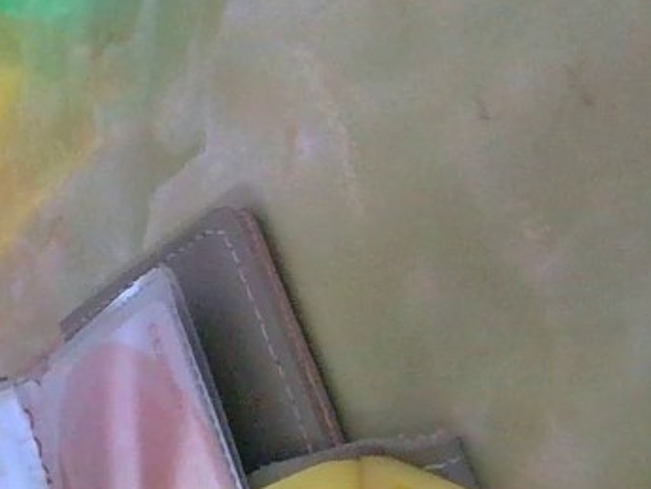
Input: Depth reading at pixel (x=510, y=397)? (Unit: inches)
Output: ~3.3 inches
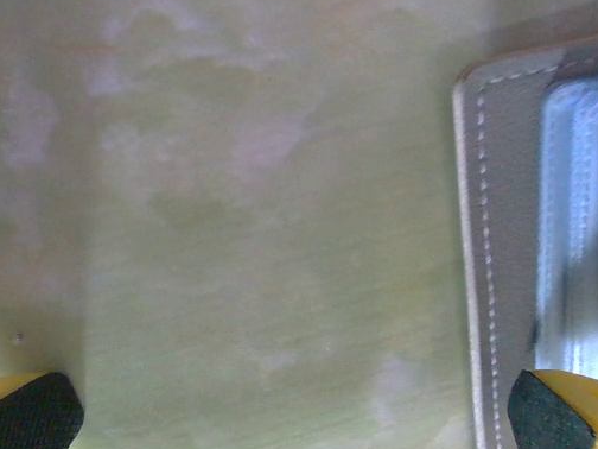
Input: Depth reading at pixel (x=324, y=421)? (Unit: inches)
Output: ~4.0 inches
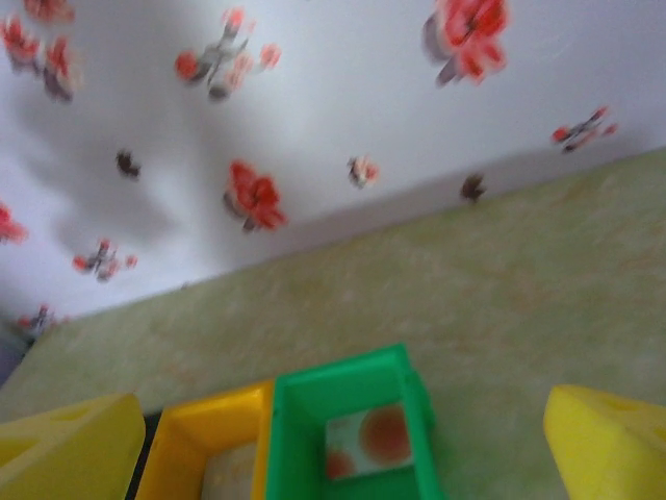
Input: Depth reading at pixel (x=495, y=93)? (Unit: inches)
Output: ~18.0 inches
